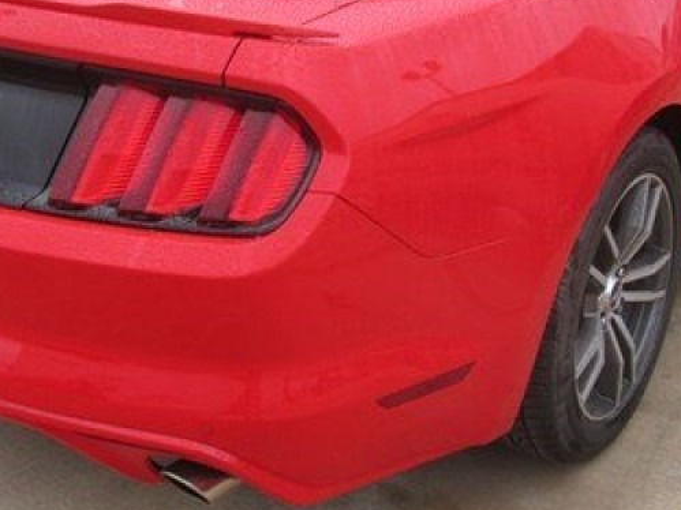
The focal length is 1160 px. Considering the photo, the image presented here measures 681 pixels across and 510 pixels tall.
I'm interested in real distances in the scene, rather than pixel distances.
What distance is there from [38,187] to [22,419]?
1.26 ft

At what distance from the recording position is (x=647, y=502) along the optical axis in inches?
97.9

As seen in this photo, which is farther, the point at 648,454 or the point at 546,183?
the point at 648,454

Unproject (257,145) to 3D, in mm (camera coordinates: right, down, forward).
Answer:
(-122, -161, 1689)

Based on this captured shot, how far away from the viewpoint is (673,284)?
276 centimetres

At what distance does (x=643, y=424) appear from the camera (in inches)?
109

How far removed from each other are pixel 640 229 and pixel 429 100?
91 centimetres

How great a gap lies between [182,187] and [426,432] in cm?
64

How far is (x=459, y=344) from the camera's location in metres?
1.97

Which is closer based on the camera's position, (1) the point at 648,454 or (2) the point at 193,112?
(2) the point at 193,112

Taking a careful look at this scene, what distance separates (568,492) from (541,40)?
101 centimetres

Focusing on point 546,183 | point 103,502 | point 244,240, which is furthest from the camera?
point 103,502

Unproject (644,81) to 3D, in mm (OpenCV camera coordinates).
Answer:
(596, -342, 2268)

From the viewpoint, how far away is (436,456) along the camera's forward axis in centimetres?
211

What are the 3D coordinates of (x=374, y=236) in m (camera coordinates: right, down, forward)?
(0.05, -0.03, 1.75)

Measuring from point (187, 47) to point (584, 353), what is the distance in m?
1.17

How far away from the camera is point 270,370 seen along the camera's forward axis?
176 centimetres

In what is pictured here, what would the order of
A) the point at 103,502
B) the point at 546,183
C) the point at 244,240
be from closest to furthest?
1. the point at 244,240
2. the point at 546,183
3. the point at 103,502

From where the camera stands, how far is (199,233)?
1.70 m

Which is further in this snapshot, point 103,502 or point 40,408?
point 103,502

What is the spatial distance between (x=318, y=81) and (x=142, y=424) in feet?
1.94

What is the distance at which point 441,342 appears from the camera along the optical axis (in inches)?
76.3

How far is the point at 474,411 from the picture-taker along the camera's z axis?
82.5 inches
